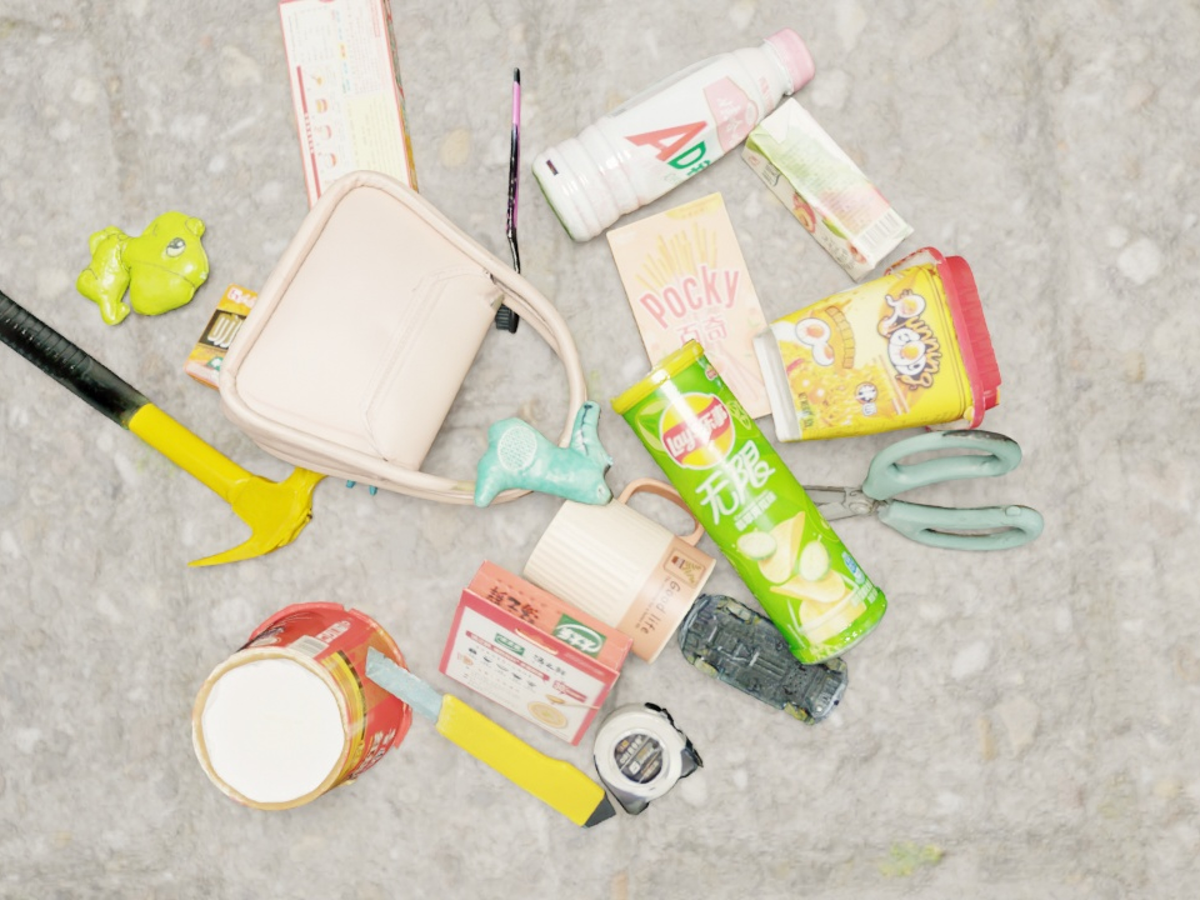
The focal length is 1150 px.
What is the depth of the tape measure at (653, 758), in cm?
80.2
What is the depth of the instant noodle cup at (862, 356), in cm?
73.4
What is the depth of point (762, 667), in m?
0.773
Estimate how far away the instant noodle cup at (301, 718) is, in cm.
79.5
